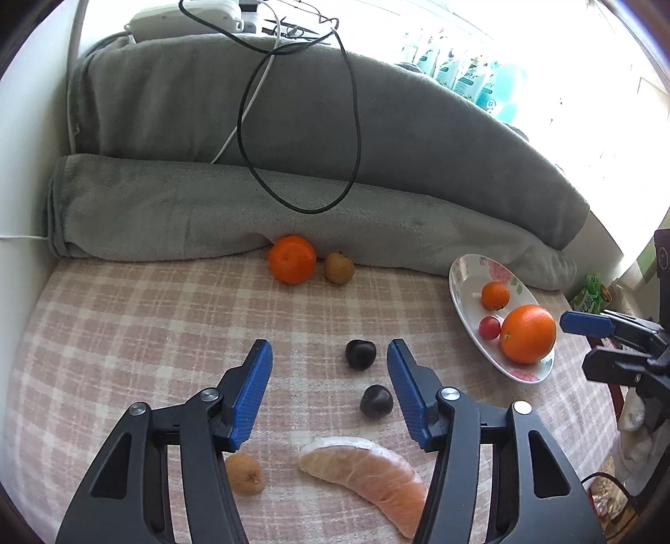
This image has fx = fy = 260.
[request] relative to the camera, is the brownish fruit at [338, 269] farther or closer than the peeled tangerine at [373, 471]?
[reply] farther
[request] At a 10 millimetres opening, is the brownish fruit at [338, 269] narrow enough for the gripper fingers? (Y/N)
[reply] N
[request] in this photo, which way does the cherry tomato at [489, 325] have to slide to end up at the peeled tangerine: right or left?
[reply] left
